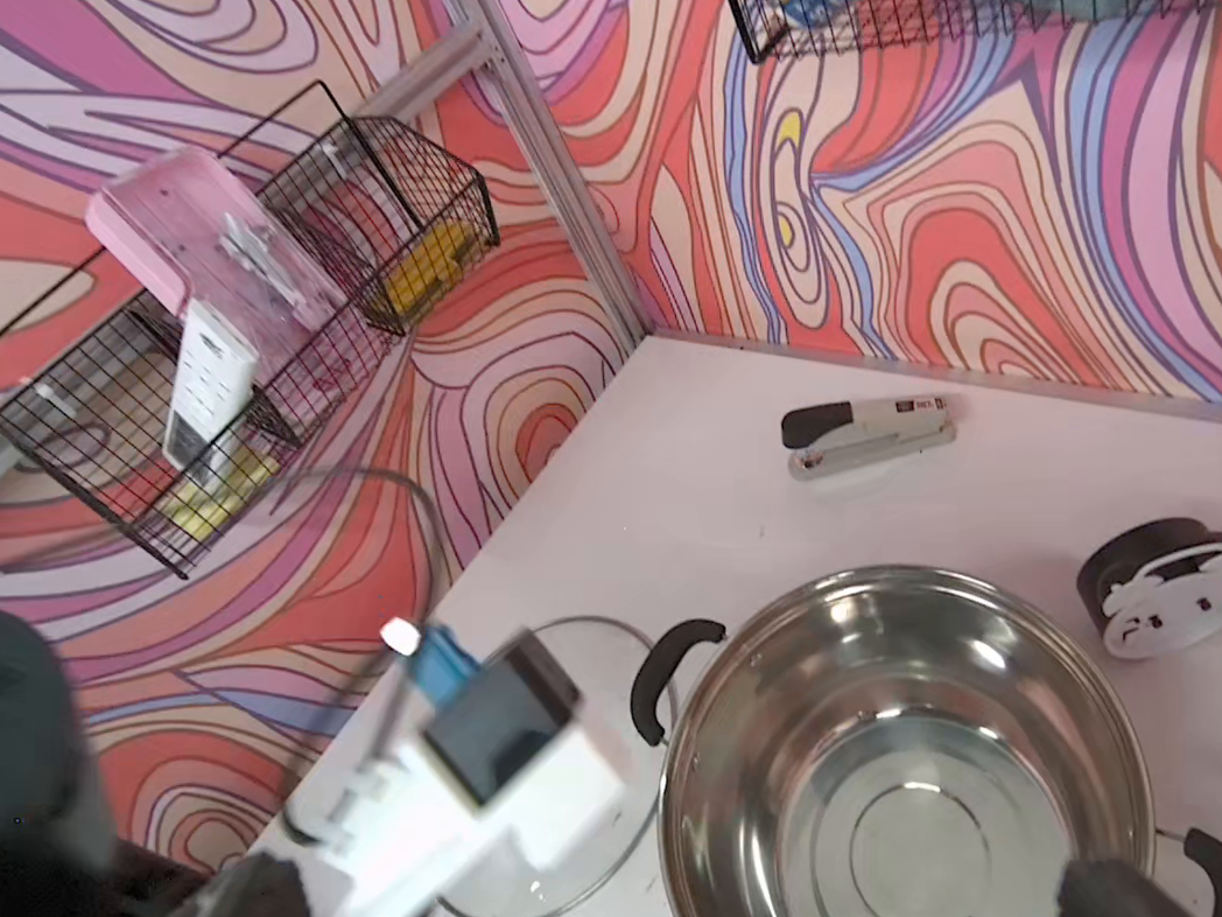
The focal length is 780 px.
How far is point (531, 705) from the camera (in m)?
0.193
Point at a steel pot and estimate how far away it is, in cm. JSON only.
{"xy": [900, 767], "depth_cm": 54.5}
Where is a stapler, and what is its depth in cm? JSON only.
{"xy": [838, 436], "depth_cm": 71.1}
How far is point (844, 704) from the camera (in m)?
0.565
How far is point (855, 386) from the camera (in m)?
0.803
